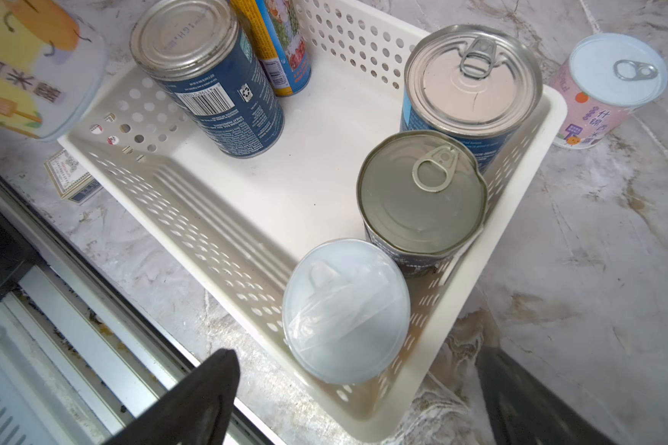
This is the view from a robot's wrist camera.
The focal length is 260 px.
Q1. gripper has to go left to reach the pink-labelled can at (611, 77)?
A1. Nope

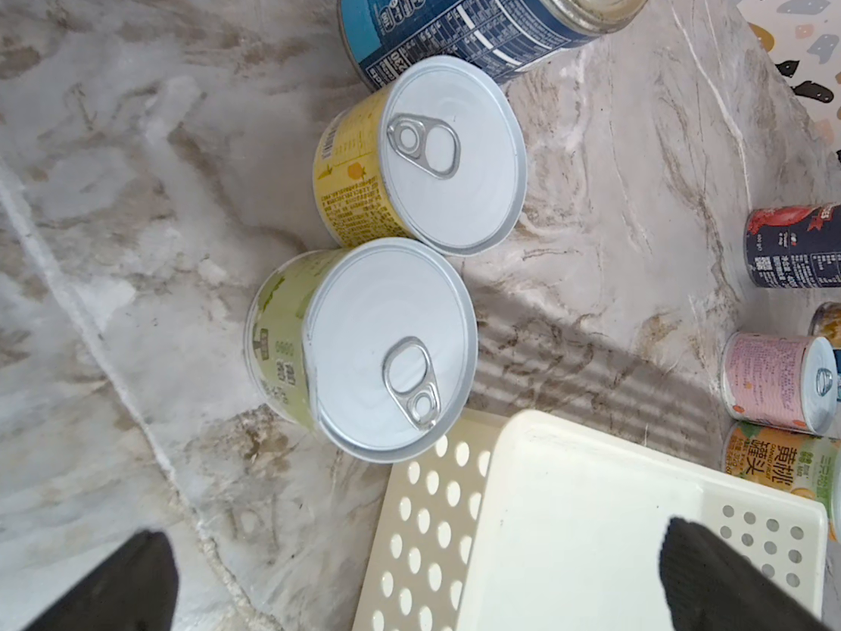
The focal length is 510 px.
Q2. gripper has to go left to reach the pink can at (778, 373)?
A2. Nope

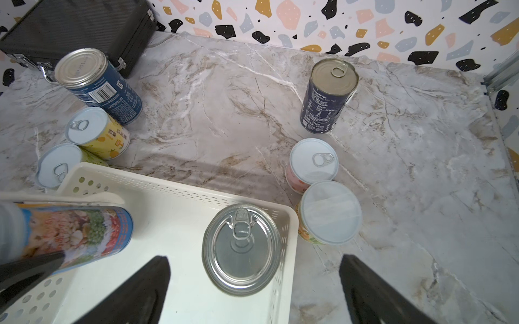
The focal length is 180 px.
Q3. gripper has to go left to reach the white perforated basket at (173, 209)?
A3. Yep

